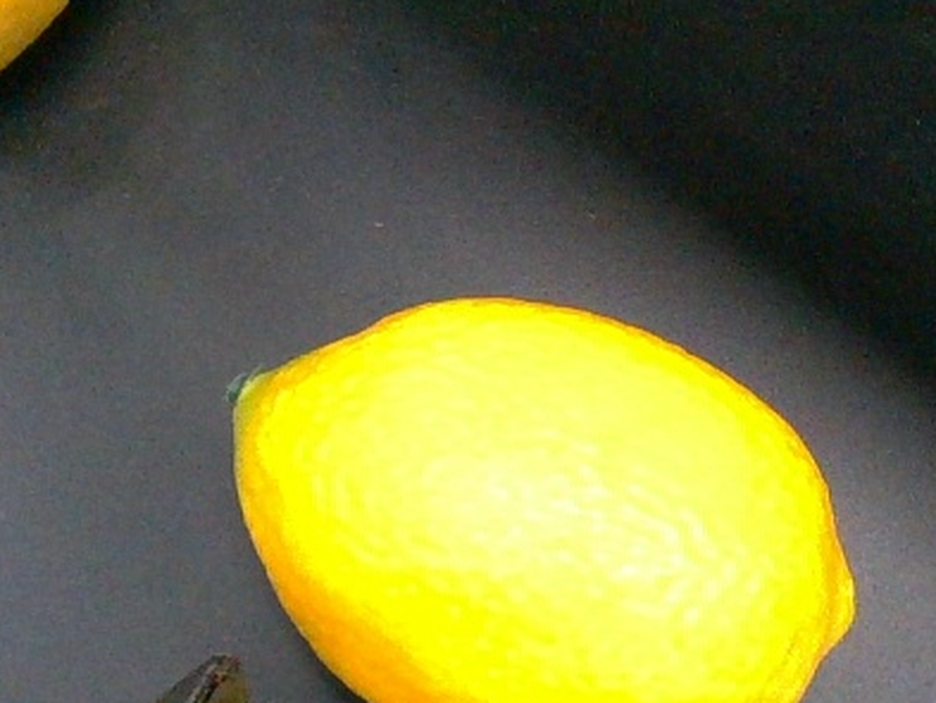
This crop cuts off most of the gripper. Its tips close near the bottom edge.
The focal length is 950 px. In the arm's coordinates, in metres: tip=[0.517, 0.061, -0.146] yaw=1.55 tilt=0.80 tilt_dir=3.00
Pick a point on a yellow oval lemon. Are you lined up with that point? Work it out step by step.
Yellow oval lemon: pixel (539, 537)
Going straight down, the gripper lands at: (589, 700)
Offset right in the image ≈ -0.007 m
Offset up in the image ≈ 0.019 m
Image right, in the arm's axes = (cos(yaw), sin(yaw)) = (cos(1.55), sin(1.55)) = (0.021, 1.000)
Image up, in the arm's axes = (-sin(yaw), cos(yaw)) = (-1.000, 0.021)
Move = offset right · image right + offset up · image up = -0.007 · (0.021, 1.000) + 0.019 · (-1.000, 0.021) = (-0.019, -0.007) m
New position = tip + move = (0.517, 0.061) + (-0.019, -0.007) = (0.498, 0.054) m
Length of the move = √((-0.019)² + (-0.007)²) = 0.02025 m
Lined up (within 0.02 m)? 0.02025 ≥ 0.02, so no
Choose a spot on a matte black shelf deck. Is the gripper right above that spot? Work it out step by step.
Matte black shelf deck: pixel (25, 372)
Going straight down, the gripper lands at: (589, 700)
Offset right in the image ≈ -0.095 m
Offset up in the image ≈ 0.058 m
Image right, in the arm's axes = (cos(yaw), sin(yaw)) = (cos(1.55), sin(1.55)) = (0.021, 1.000)
Image up, in the arm's axes = (-sin(yaw), cos(yaw)) = (-1.000, 0.021)
Move = offset right · image right + offset up · image up = -0.095 · (0.021, 1.000) + 0.058 · (-1.000, 0.021) = (-0.060, -0.094) m
New position = tip + move = (0.517, 0.061) + (-0.060, -0.094) = (0.457, -0.033) m
Length of the move = √((-0.060)² + (-0.094)²) = 0.112 m
Lined up (within 0.02 m)? 0.112 ≥ 0.02, so no
